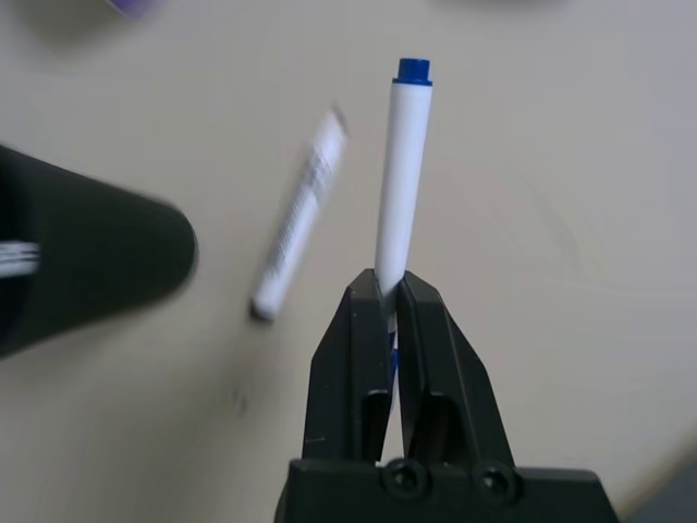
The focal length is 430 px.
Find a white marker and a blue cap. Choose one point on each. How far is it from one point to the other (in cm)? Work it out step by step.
White marker: at (325, 153), depth ≈ 22.6 cm
Blue cap: at (412, 68), depth ≈ 10.0 cm
Offset across the image ≈ 3.0 cm
Depth offset = 22.6 - 10.0 = 12.6 cm
Total distance = sqrt(offset across the image^2 + depth offset^2) = sqrt(3.0^2 + 12.6^2) = 13.0 cm
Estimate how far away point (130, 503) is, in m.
0.268
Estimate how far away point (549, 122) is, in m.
0.212
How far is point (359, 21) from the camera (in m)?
0.221
